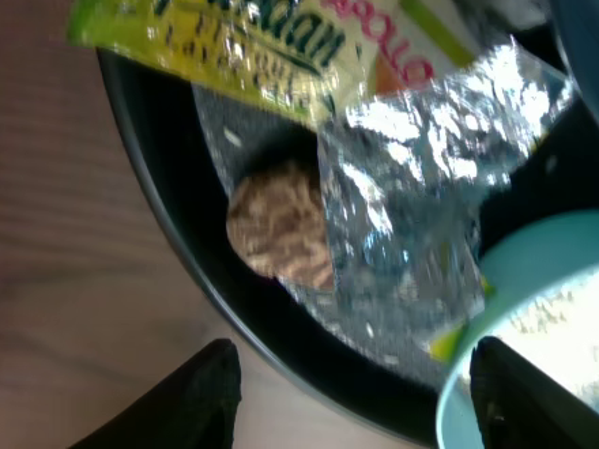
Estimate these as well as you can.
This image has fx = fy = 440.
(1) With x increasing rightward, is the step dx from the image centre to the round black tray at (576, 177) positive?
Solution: yes
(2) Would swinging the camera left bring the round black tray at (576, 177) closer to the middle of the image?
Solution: no
